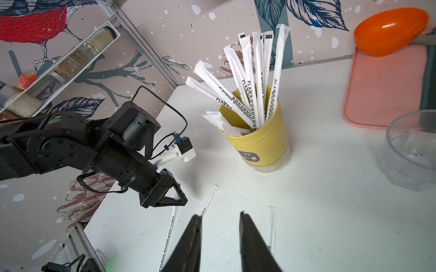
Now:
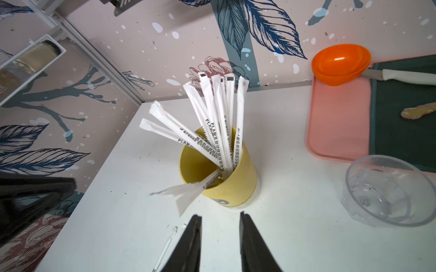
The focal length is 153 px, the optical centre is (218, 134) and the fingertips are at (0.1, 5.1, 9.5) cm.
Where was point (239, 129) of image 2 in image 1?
[276, 81]
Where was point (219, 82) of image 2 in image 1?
[259, 39]
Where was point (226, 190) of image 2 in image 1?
[258, 142]
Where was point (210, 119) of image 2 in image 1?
[246, 78]
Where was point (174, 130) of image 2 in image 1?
[213, 88]
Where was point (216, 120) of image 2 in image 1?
[252, 78]
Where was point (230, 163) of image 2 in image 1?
[263, 122]
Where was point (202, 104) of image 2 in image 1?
[240, 65]
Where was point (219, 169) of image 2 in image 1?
[251, 129]
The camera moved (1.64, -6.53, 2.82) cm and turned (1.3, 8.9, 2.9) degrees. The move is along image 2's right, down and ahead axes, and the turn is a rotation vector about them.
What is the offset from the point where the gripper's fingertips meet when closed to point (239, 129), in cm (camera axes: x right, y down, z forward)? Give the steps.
In image 1: (276, 81)
Lens distortion: small, but non-square pixels can throw off triangulation
Depth by eye ≈ 21.4 cm
Right of the camera = (x − centre x) × depth ÷ focal length = (239 − 218) × 21.4 ÷ 153 = 2.9 cm
Down from the camera = (y − centre y) × depth ÷ focal length = (129 − 134) × 21.4 ÷ 153 = -0.7 cm
Offset = (right, down, depth) − fingertips = (2.9, -0.7, 21.4) − (0.1, 5.1, 9.5) = (2.8, -5.8, 11.9) cm
Between the fingers? no
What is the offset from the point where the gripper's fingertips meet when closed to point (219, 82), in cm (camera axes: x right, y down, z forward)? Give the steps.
In image 1: (259, 39)
Lens distortion: small, but non-square pixels can throw off triangulation
Depth by eye ≈ 22.0 cm
Right of the camera ≈ 0.1 cm
Down from the camera ≈ -7.0 cm
Offset = (right, down, depth) − fingertips = (0.1, -7.0, 22.0) − (0.1, 5.1, 9.5) = (0.0, -12.1, 12.5) cm
Between the fingers? no
